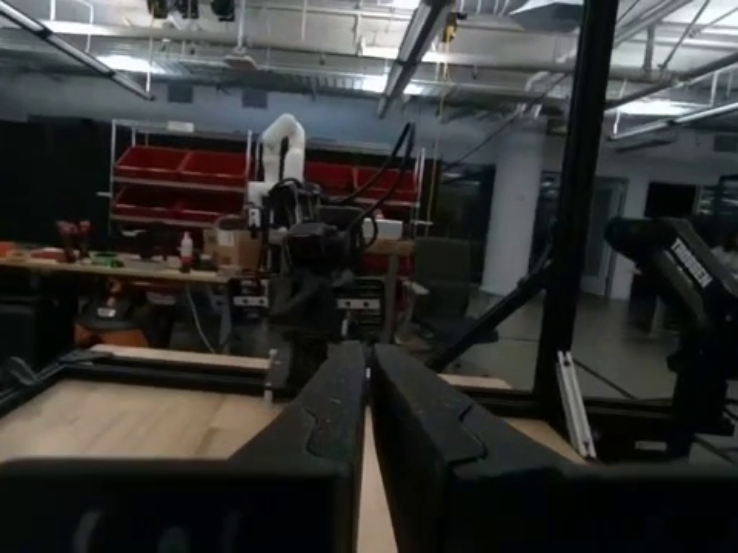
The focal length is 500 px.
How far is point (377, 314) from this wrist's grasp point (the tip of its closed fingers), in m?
0.421

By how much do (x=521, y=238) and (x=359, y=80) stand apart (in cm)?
208.8

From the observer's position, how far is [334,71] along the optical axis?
171.95 inches

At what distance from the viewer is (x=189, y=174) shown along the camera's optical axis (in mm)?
3468

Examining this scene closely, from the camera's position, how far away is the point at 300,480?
3.5cm

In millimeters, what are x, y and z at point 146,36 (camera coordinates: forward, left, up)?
(3833, 1771, 1919)

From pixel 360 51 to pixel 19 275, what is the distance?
115.91 inches

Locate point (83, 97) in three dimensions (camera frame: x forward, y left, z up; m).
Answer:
(4.322, 2.592, 1.631)

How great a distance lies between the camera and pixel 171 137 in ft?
12.841

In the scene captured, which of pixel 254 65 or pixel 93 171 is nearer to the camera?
pixel 93 171

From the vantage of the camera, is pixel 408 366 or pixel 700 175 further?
pixel 700 175

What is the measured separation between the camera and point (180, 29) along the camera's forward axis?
3.824 m

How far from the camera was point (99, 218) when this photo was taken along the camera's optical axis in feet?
11.535

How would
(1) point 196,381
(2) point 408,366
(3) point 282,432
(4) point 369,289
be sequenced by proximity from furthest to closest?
(1) point 196,381 > (4) point 369,289 > (2) point 408,366 > (3) point 282,432

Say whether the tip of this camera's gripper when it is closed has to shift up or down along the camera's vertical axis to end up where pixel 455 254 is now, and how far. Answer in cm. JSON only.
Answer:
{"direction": "up", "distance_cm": 17.0}

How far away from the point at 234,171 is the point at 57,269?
1.429 meters

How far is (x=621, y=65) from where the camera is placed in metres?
3.910

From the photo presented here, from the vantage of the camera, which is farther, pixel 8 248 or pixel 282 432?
pixel 8 248

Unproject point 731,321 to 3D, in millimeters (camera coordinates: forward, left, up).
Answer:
(728, -501, -63)

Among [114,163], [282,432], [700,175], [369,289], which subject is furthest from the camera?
[700,175]

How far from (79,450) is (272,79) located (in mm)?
4427

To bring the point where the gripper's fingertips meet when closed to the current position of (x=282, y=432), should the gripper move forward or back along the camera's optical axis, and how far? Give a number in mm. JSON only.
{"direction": "back", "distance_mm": 44}

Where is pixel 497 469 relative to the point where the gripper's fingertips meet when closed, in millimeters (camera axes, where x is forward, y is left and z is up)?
(-53, -13, -1)

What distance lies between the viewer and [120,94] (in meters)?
4.361

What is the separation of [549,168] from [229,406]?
469.7 cm

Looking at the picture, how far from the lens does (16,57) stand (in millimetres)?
4112

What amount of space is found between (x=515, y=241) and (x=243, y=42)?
295.3 cm
